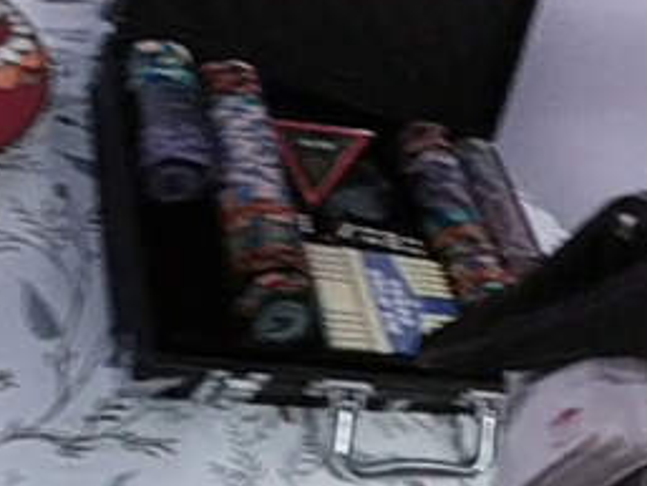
Which is the more distant of the spot at pixel (411, 96) and the spot at pixel (39, 278)?
The spot at pixel (411, 96)

distance the spot at pixel (509, 263) and the spot at pixel (411, 96)
Answer in centimetres.
13.6 centimeters

Please tell me whether the spot at pixel (101, 394) or the spot at pixel (509, 263) is farther from the camera.
The spot at pixel (509, 263)

Estimate depth: the spot at pixel (84, 313). Answer in centimetres.
36.7 centimeters

